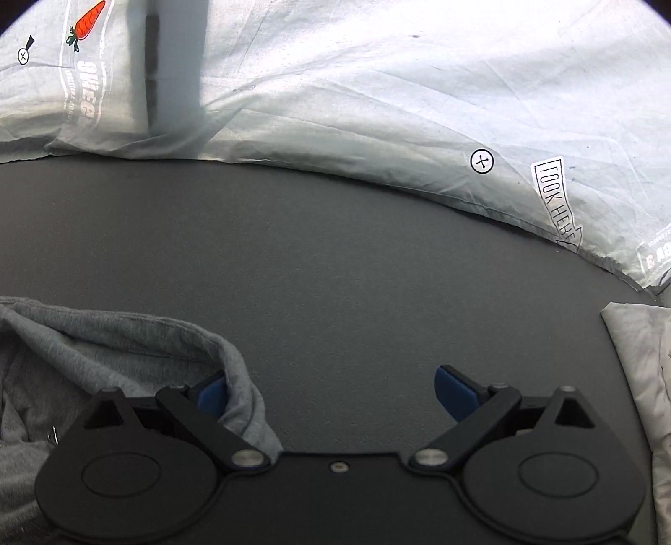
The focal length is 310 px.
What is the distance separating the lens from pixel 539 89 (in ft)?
0.66

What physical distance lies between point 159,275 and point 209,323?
5.0 cm

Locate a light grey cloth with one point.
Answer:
[642,369]

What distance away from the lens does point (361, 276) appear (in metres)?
0.21

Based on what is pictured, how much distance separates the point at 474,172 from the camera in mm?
290

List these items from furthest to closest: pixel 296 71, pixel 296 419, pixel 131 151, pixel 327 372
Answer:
1. pixel 131 151
2. pixel 296 71
3. pixel 327 372
4. pixel 296 419

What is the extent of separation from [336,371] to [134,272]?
14.1 centimetres

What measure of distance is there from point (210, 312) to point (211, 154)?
16.6cm

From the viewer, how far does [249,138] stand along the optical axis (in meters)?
0.25

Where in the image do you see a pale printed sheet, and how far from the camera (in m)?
[378,97], 0.234 m

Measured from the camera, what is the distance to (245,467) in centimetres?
5.2

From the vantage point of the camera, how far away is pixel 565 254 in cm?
31.6

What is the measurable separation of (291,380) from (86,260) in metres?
0.17

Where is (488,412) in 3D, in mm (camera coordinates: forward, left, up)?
(71, -38, -32)

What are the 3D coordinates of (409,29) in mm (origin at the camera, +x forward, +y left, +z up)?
(172, -52, 200)

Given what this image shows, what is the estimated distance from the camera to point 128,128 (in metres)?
0.23

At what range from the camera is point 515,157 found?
0.28 meters

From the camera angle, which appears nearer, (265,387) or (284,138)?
(265,387)

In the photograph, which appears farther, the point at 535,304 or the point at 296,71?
the point at 535,304
